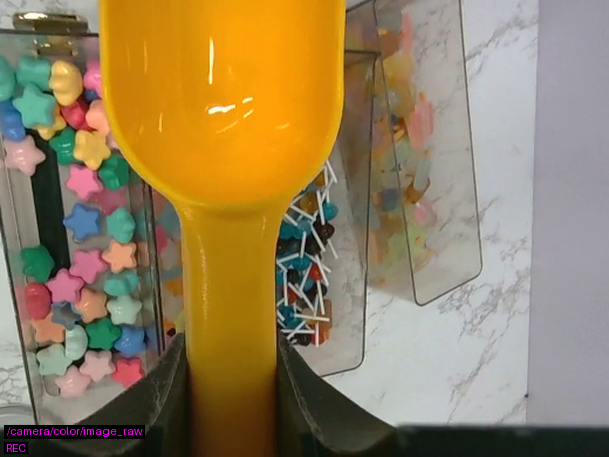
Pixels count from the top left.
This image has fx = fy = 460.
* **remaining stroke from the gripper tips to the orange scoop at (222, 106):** 0.021 m.
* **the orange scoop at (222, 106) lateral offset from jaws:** 0.002 m to the left.
